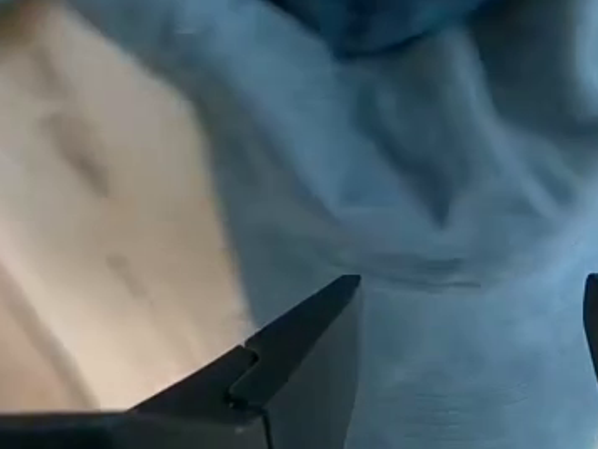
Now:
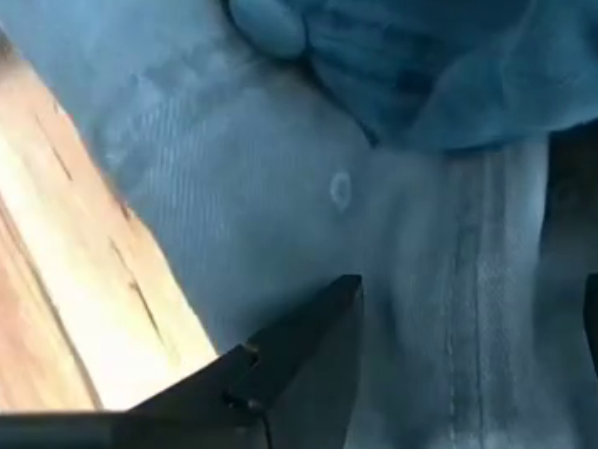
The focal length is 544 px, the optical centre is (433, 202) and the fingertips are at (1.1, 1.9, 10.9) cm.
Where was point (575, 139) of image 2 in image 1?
[481, 11]
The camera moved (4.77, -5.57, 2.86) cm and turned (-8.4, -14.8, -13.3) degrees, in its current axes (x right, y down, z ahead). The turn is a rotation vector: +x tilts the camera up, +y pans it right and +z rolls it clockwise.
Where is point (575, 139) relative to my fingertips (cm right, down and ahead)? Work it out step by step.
Same point in image 1: (481, 11)
Lens distortion: small
Corrected for the turn = (481, 11) rotated by (8.4, 14.8, 13.3) degrees = (697, -65)
Disparity in y = -65 - 139 = -204 px
Pixels from centre = -65 - 202 = -267 px
Depth = (focal length * move down - pixels from centre * move ahead) / disparity = (544 * (-5.57) - (-267) * 2.86) / (-204) = (-3030.08 - (-763.62)) / (-204) = -2266.46 / (-204) = 11.1 cm
Right of the camera = (x - centre x) * depth / focal length = (575 - 433) * 11.1 / 544 = 2.9 cm
Down from the camera = (y - centre y) * depth / focal length = (139 - 202) * 11.1 / 544 = -1.3 cm
From the fingertips = (right, down, depth) - fingertips = (2.9, -1.3, 11.1) - (1.1, 1.9, 10.9) = (1.8, -3.2, 0.2) cm
Between the fingers? no
